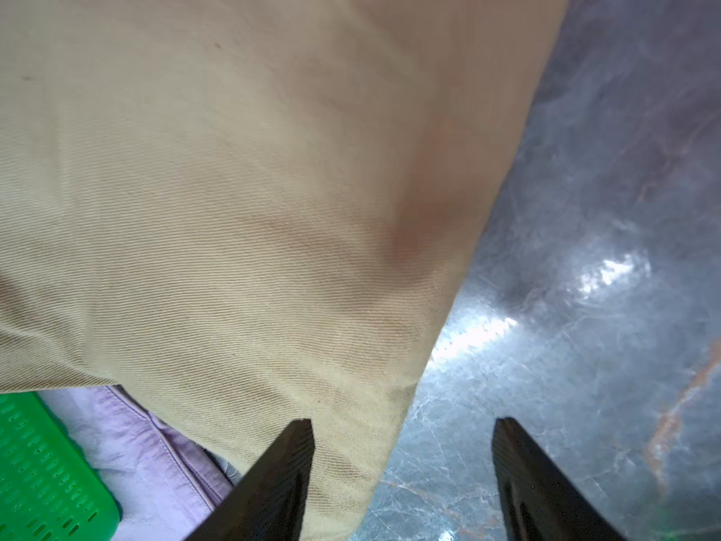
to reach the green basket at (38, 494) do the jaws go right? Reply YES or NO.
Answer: NO
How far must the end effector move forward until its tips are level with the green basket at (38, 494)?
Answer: about 6.5cm
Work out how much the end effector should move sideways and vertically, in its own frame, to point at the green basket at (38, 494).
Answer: left 26.6cm, then down 15.1cm
